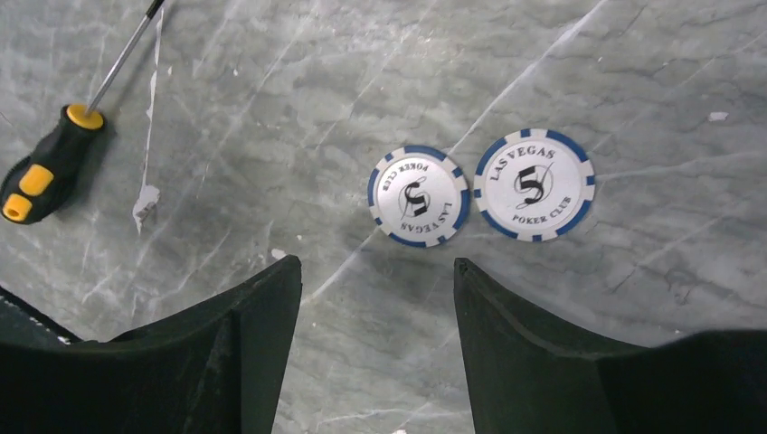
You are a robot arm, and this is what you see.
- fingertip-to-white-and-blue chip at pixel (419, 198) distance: 31 millimeters.
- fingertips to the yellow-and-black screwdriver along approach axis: 57 millimeters.
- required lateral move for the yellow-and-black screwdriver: Left.
